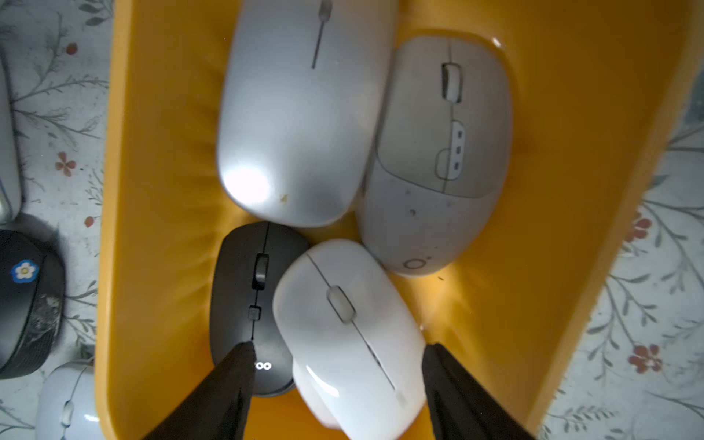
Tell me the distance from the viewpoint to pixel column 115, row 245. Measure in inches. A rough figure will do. 4 inches.
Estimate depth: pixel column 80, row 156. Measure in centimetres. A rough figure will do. Pixel column 80, row 156 sits about 16 centimetres away.
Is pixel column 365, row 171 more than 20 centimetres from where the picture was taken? no
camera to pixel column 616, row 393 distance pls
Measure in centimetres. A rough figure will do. It's roughly 15 centimetres from the lens.
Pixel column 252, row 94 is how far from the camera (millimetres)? I'd estimate 87 millimetres.
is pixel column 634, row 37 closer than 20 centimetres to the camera yes
